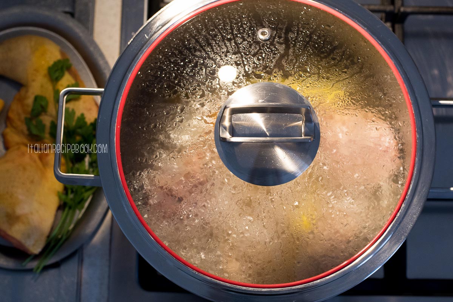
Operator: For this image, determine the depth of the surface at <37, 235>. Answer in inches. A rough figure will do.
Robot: 20 in
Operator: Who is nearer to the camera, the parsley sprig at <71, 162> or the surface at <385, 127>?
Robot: the surface at <385, 127>
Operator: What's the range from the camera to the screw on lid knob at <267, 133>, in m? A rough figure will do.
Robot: 0.38 m
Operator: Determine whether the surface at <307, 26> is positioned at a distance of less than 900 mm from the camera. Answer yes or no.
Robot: yes
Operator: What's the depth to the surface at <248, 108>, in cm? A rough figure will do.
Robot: 37 cm
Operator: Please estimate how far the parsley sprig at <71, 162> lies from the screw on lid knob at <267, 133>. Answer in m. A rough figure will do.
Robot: 0.25 m
